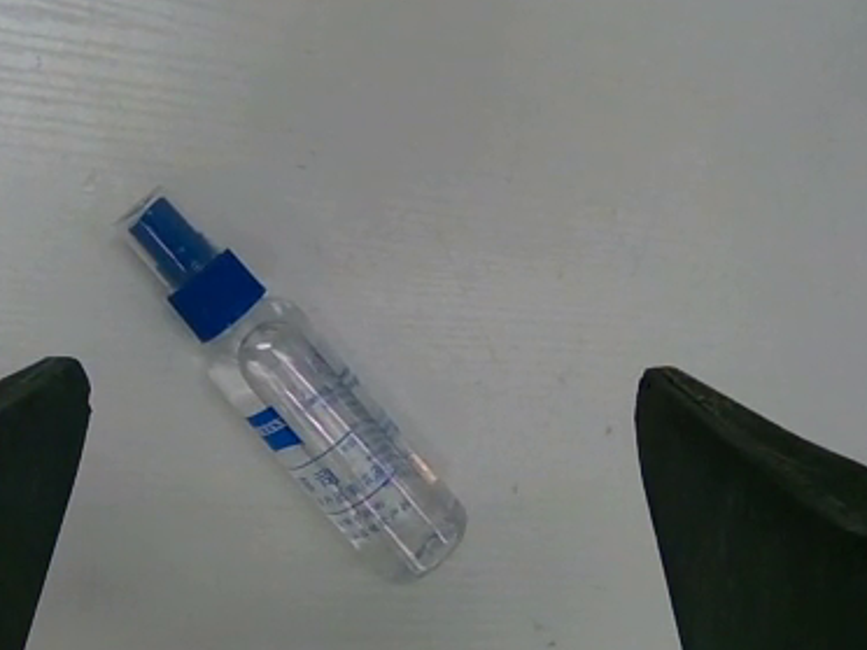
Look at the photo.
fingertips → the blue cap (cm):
10
